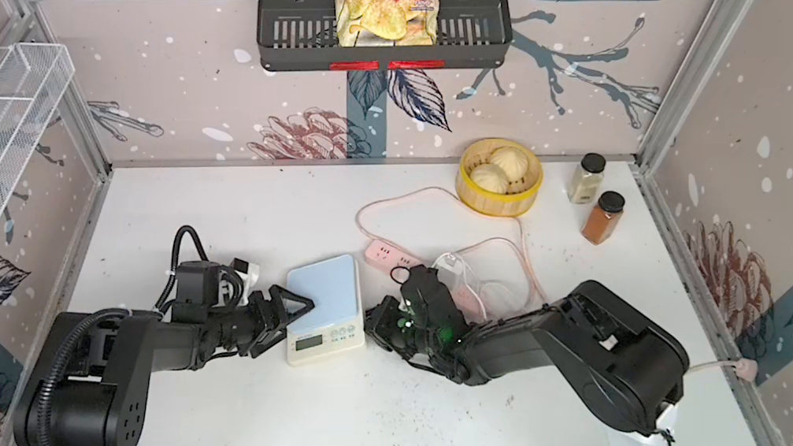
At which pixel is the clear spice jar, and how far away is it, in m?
(583, 189), 1.123 m
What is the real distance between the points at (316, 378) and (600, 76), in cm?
81.3
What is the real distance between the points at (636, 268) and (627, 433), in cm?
61.0
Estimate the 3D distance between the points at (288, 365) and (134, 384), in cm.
44.4
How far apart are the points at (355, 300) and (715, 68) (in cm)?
79.1
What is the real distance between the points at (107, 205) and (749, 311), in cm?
121.0
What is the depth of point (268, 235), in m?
1.110
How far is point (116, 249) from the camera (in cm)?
109.9
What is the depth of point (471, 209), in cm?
113.7
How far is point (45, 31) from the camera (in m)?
1.011
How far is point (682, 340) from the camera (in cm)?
97.1
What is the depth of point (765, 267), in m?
0.939
